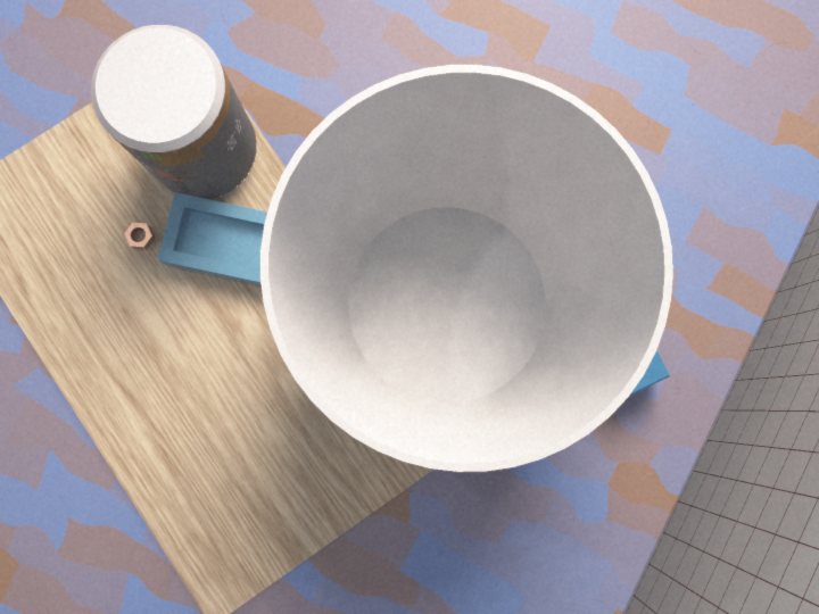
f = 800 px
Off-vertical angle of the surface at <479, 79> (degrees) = 1°
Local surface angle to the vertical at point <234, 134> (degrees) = 0°
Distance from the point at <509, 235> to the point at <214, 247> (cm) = 19.8 centimeters
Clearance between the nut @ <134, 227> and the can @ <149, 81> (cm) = 2.8 centimeters
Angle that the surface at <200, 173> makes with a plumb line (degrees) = 0°
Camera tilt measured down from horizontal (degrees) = 83°
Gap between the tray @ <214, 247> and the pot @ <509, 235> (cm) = 3.2 centimeters
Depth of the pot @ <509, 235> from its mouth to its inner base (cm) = 15.6 centimeters
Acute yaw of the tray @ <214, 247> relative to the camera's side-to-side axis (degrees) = 12°
